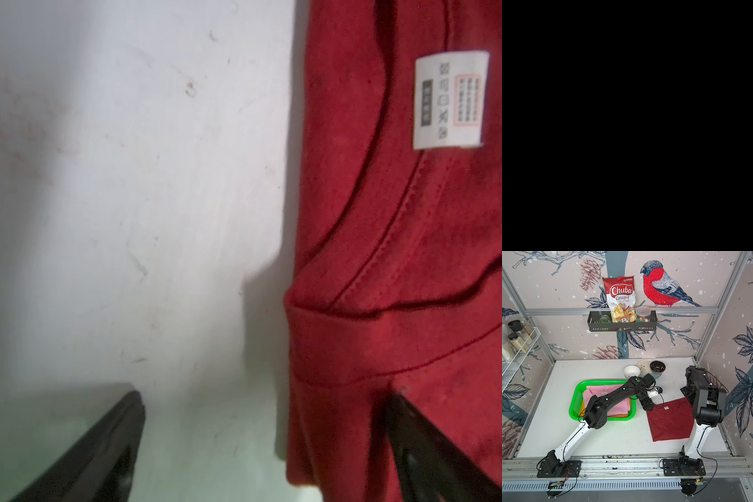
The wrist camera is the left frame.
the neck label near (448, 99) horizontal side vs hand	right
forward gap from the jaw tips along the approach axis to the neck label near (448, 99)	0.03 m
